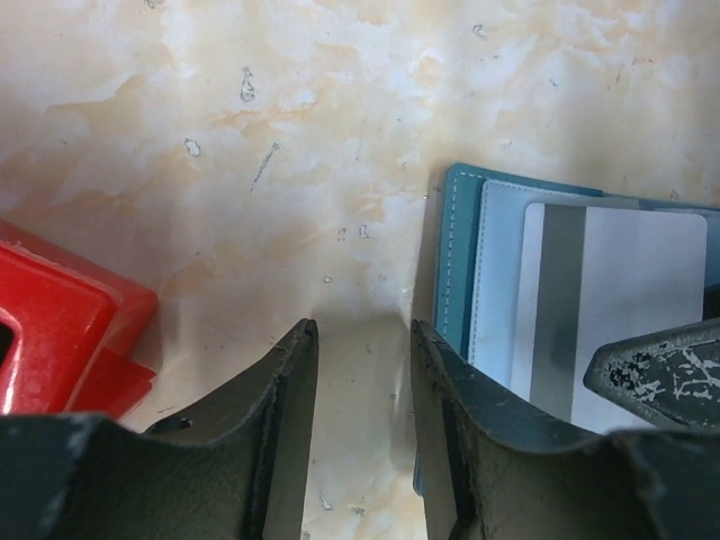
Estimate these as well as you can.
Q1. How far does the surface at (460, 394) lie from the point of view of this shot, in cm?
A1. 8.9 centimeters.

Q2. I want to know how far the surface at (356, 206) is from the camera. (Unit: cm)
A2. 15.6 centimeters.

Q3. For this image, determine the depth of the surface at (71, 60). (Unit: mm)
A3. 143 millimeters.

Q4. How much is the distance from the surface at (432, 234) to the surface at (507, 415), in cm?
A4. 8.9 centimeters.

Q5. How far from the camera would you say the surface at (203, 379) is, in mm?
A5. 149 millimeters.

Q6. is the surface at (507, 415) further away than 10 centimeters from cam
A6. No.

